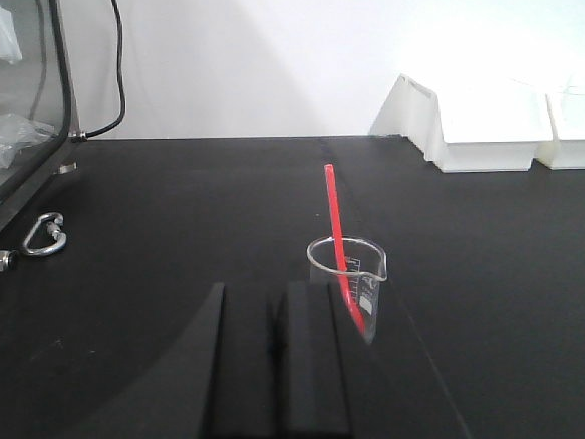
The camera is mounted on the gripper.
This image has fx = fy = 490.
[INFO] viewer distance to the red spoon seen at x=337, y=225: 411 mm
[INFO] line length the surface at x=119, y=253 to the red spoon seen at x=337, y=225: 246 mm
[INFO] the surface at x=75, y=19 distance to camera: 804 mm
[INFO] distance from camera to the surface at x=119, y=253: 520 mm
